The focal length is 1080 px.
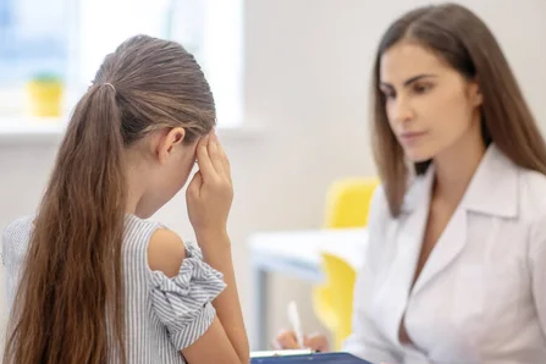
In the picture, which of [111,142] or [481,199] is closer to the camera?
[111,142]

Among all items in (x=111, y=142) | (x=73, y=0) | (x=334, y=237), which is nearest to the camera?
(x=111, y=142)

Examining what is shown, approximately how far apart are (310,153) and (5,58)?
4.13 feet

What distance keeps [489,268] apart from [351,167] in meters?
2.51

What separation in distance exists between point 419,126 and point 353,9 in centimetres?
243

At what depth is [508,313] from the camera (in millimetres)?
1887

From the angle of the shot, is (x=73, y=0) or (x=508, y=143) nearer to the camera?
(x=508, y=143)

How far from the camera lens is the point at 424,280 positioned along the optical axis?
1994 millimetres

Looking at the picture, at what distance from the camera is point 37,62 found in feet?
14.0

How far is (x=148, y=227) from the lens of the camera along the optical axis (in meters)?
1.33

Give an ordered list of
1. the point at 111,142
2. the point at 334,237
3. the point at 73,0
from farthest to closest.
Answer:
the point at 73,0, the point at 334,237, the point at 111,142

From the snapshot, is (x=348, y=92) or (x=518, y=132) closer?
(x=518, y=132)

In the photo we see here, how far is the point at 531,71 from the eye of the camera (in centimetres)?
467

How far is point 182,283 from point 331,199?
2.60 m

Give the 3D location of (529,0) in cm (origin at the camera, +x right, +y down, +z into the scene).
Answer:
(111, -78, 466)

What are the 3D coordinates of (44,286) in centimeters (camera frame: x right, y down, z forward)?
(-28, 13, 132)

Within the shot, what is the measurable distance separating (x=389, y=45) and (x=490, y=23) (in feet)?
8.76

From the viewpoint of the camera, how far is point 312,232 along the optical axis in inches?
144

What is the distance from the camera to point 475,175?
201 cm

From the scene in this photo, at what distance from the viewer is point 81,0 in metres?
4.23

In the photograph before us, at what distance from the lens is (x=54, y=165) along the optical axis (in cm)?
137

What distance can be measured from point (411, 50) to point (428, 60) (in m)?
0.04

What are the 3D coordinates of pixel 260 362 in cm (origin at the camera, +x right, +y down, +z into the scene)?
(-2, 28, 166)
